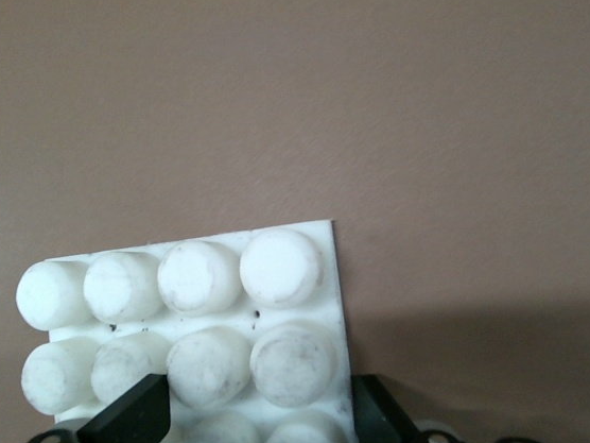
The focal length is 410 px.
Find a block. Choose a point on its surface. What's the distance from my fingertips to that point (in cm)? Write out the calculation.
Where the fingertips would meet: at (265, 385), depth ≈ 16.4 cm
Block: at (233, 313), depth ≈ 16.0 cm
Forward = object depth − fingertip depth = 16.0 − 16.4 = -0.4 cm
Right of the fingertips ≈ -1.2 cm
Down from the fingertips ≈ -2.9 cm
Straight-line distance = √(forward² + right² + down²) = √((-0.4)² + (-1.2)² + (-2.9)²) = 3.2 cm
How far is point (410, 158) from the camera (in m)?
0.153
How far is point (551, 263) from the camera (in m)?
0.141
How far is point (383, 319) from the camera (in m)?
0.152
